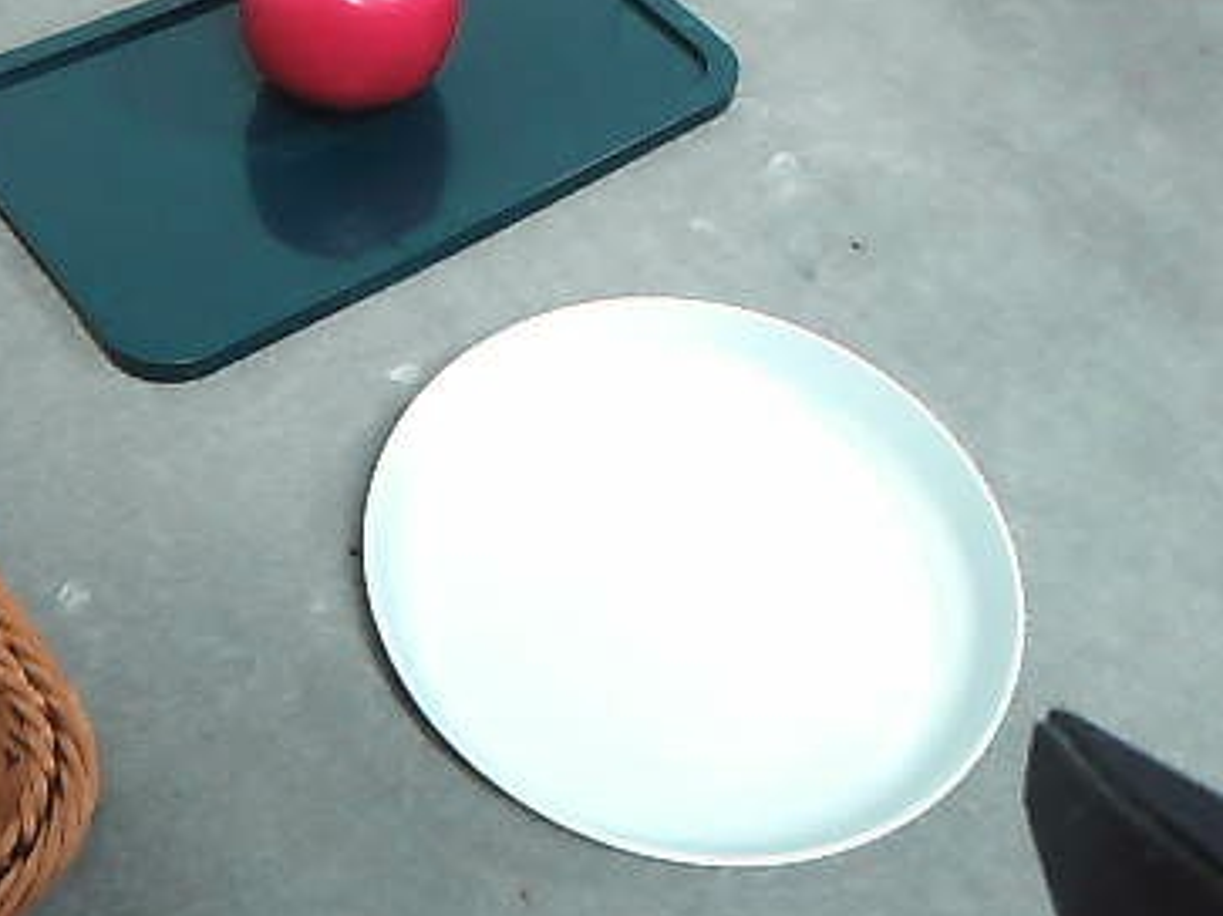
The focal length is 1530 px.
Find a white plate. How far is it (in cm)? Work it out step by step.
Pixel: (695, 580)
Opposite edges: (392, 432), (992, 731)
Span in pixels = √((992 − 392)² + (731 − 432)²) = 670 px
Real span ≈ 18.7 cm
Distance = focal length × real span ÷ span in pixels = 1530 × 18.7 ÷ 670 = 42.7 cm
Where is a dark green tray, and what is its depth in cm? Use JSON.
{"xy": [200, 210], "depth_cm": 52.3}
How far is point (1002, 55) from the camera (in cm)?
61.2
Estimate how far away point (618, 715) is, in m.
0.42
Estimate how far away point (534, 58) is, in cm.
58.5
